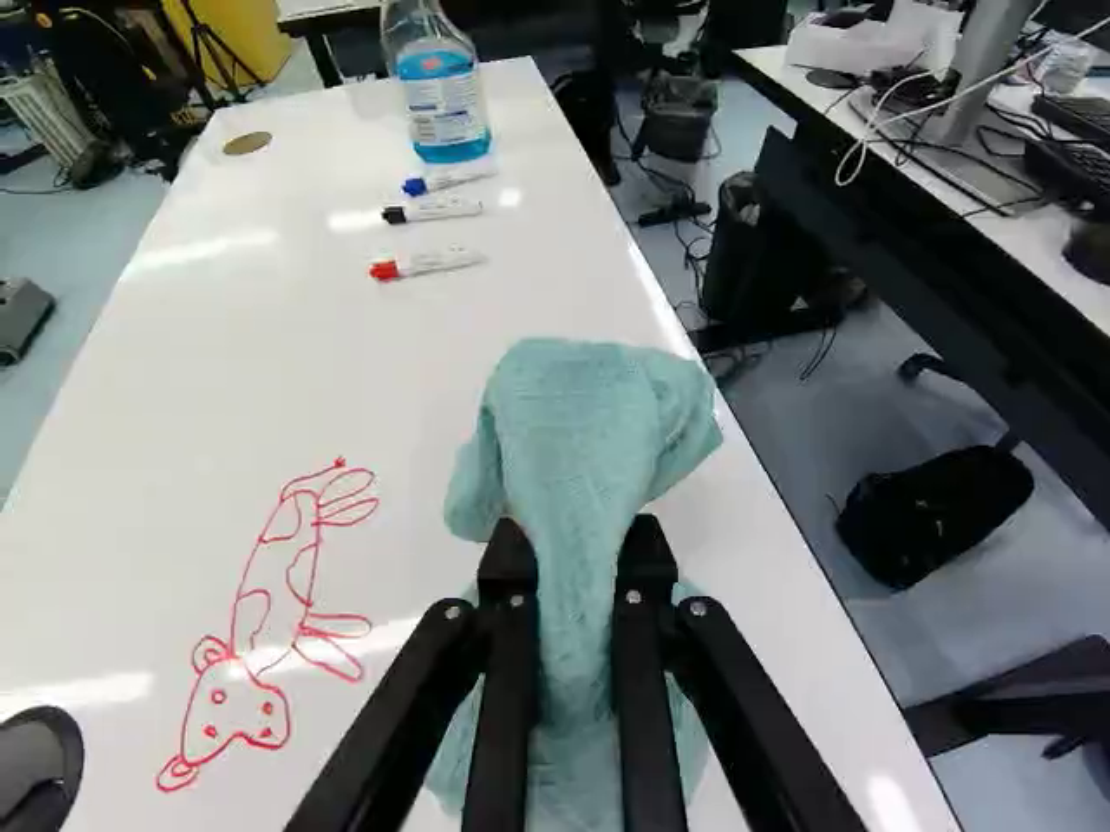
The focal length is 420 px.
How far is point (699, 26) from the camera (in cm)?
264.9
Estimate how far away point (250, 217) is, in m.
0.53
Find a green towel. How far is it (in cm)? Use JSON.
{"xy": [592, 429], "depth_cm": 14.5}
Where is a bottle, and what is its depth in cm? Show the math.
Position in the image: (434, 59)
Opposite edges: (402, 88), (476, 64)
Size in pixels = sqrt((476 - 402)**2 + (88 - 64)**2) = 78 px
Actual size ~ 9.8 cm
Depth = focal length * actual size / size in pixels = 420 * 9.8 / 78 = 52.8 cm
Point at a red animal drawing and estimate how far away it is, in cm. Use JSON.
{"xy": [233, 706], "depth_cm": 23.7}
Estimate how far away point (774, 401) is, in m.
1.30
